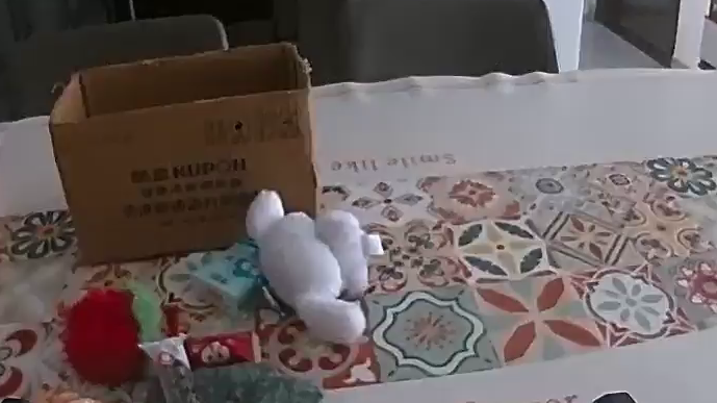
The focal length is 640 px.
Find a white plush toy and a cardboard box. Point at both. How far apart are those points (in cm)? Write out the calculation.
White plush toy: at (312, 262), depth ≈ 49.8 cm
Cardboard box: at (168, 150), depth ≈ 54.1 cm
Gap in the image plane ≈ 15.5 cm
Depth gap = 54.1 - 49.8 = 4.3 cm
Straight-line distance = √(gap in the image plane² + depth gap²) = √(15.5² + 4.3²) = 16.1 cm
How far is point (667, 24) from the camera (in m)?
3.040
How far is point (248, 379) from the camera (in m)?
0.437
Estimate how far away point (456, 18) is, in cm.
99.0
